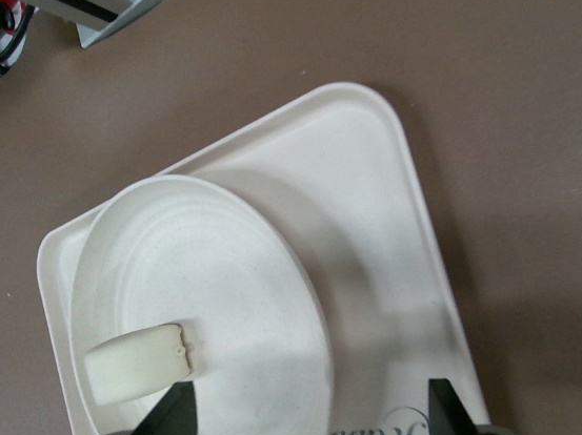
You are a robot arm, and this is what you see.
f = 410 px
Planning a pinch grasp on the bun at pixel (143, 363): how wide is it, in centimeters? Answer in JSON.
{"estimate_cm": 3.5}

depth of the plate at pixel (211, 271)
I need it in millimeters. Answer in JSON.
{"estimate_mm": 229}

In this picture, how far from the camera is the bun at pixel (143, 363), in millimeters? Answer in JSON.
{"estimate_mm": 221}

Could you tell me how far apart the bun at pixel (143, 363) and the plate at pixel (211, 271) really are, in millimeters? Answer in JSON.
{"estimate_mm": 61}

